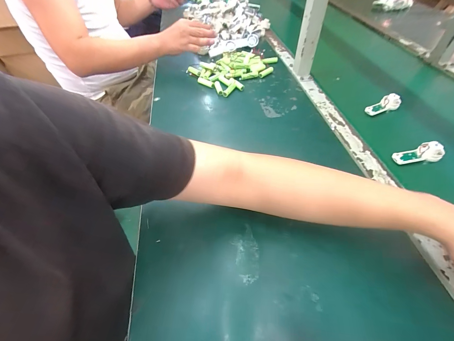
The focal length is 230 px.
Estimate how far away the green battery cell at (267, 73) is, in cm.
64.1
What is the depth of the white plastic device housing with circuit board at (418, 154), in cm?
43.7
